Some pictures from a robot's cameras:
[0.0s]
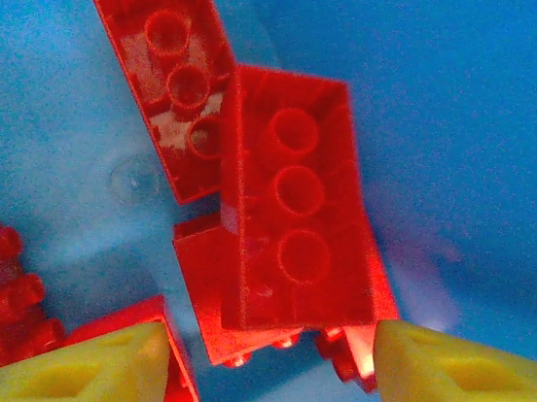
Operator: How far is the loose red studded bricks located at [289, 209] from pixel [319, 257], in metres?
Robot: 0.013 m
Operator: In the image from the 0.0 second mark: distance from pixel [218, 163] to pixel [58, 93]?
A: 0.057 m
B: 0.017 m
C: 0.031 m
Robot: A: 0.057 m
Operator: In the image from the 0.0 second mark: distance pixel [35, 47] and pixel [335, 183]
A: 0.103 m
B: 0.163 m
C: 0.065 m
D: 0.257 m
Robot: A: 0.103 m
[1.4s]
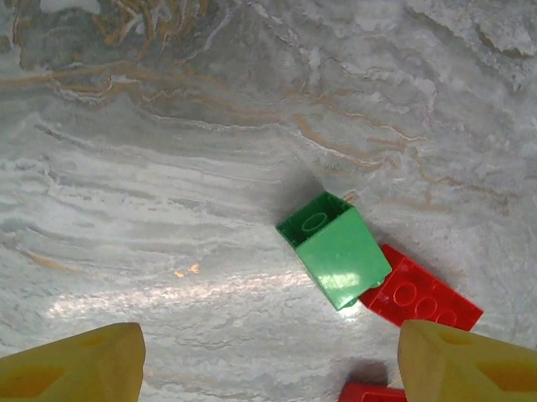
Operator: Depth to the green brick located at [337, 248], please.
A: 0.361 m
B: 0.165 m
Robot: B: 0.165 m
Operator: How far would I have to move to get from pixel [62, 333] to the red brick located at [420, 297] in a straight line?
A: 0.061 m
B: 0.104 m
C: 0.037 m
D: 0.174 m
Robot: D: 0.174 m
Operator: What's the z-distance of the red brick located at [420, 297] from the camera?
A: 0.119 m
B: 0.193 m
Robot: B: 0.193 m
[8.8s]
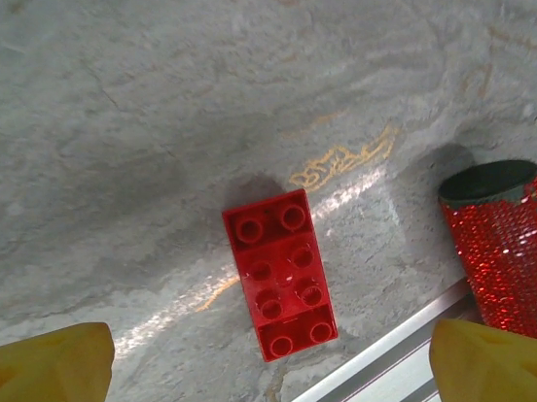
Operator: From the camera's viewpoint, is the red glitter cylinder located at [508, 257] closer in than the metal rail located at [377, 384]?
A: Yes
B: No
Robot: A: Yes
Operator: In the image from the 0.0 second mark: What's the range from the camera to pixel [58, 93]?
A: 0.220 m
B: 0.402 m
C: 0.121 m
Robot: C: 0.121 m
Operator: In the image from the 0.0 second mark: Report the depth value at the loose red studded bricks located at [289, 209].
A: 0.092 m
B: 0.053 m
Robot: A: 0.092 m
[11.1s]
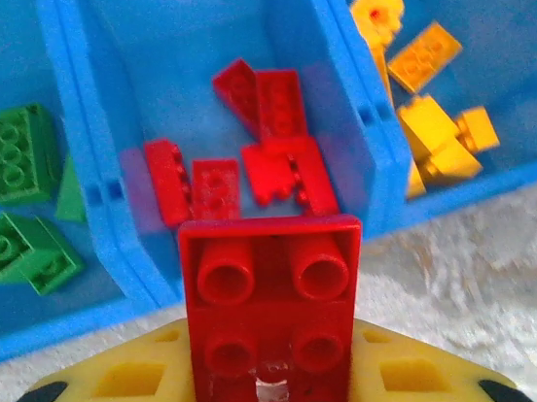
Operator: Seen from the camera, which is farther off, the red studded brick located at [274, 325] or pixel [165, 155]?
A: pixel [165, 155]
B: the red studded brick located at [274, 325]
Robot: A: pixel [165, 155]
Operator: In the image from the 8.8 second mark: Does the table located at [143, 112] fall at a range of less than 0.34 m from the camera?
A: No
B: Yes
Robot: B: Yes
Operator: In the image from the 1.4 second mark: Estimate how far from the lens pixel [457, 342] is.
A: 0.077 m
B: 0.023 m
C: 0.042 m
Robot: A: 0.077 m
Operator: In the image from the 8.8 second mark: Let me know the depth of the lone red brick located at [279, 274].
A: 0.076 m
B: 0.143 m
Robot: B: 0.143 m
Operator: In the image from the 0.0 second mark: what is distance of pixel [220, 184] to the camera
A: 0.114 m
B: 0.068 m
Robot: A: 0.114 m
